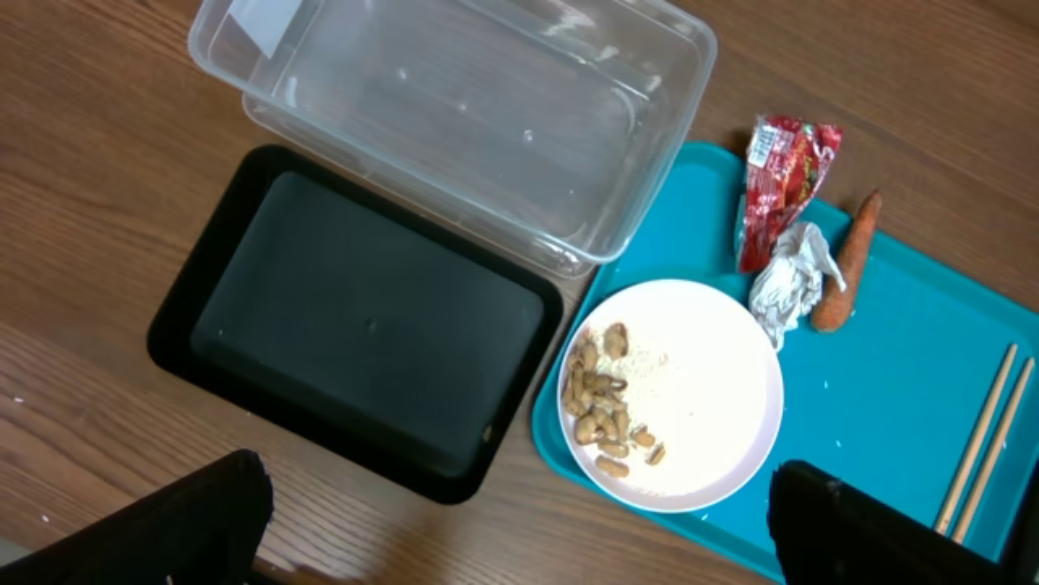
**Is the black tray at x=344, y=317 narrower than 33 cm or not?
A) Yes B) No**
A

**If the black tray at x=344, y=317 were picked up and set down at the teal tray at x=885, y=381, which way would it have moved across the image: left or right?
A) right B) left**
A

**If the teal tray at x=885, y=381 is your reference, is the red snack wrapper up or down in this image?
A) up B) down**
A

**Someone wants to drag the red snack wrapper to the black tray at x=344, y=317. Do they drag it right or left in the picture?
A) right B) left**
B

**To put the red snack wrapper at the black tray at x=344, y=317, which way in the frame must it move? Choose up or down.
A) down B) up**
A

